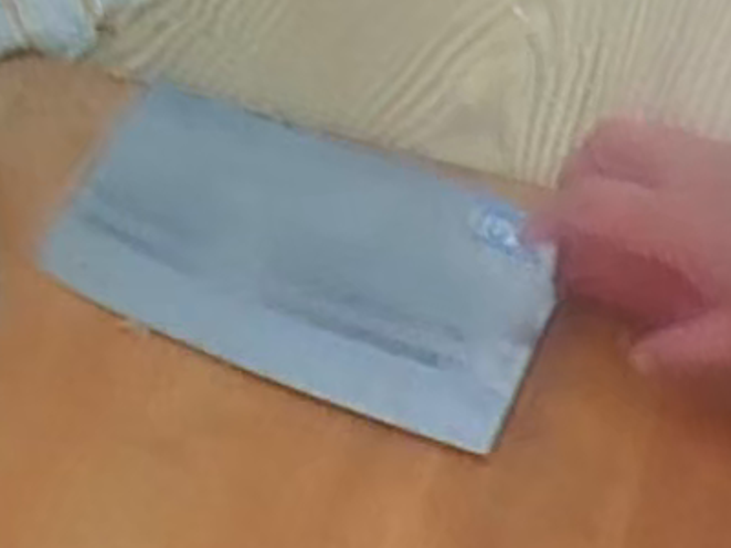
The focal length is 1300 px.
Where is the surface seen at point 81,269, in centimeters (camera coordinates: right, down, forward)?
(-11.8, -0.2, 54.8)

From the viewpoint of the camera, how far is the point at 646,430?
0.488 m

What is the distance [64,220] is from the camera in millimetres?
560

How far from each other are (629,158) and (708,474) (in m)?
0.126

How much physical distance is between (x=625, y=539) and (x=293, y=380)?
14.0cm

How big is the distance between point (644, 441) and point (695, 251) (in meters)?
0.094

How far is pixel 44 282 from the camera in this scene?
1.802 ft

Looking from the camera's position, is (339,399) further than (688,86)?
No

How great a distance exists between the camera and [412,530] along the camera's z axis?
19.01 inches

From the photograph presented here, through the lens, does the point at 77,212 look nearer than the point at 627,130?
No

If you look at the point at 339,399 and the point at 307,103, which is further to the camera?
the point at 307,103

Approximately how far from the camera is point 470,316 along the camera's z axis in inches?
20.37

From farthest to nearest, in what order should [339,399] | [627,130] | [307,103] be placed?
1. [307,103]
2. [339,399]
3. [627,130]

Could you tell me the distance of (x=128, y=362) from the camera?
0.526 meters

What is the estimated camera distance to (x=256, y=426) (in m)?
0.509

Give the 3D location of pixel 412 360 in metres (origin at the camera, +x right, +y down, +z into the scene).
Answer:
(0.018, 0.034, 0.513)

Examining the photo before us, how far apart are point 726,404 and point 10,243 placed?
0.299m

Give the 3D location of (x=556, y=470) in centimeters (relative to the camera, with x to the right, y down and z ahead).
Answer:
(7.1, 7.3, 48.7)

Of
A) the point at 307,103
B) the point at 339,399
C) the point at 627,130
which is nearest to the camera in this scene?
the point at 627,130

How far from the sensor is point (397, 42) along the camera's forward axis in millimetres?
618

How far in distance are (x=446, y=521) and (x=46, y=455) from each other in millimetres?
157

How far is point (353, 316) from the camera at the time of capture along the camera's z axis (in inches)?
20.62

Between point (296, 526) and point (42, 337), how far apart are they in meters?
0.136
